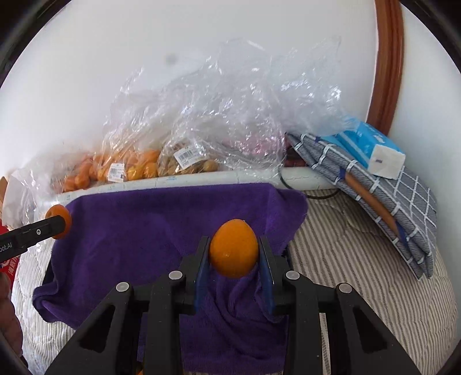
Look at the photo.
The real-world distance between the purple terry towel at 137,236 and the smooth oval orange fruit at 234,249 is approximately 17.6 cm.
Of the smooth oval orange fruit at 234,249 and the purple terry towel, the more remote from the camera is the purple terry towel.
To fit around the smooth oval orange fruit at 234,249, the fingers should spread 3.3 cm.
